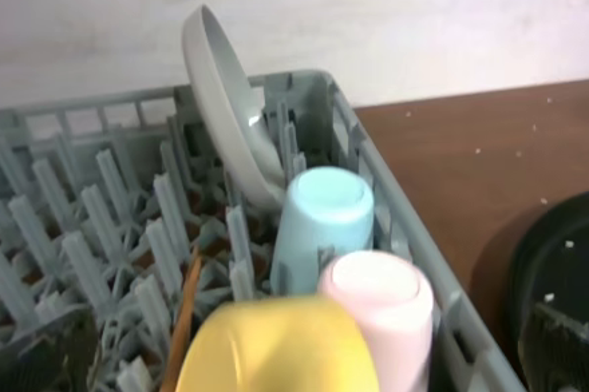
required lateral move for the yellow bowl at <277, 361>: left
tool-frame up/down offset to the yellow bowl at <277, 361>: down 0.071 m
the yellow bowl at <277, 361> along-axis offset from the gripper tips: 0.052 m
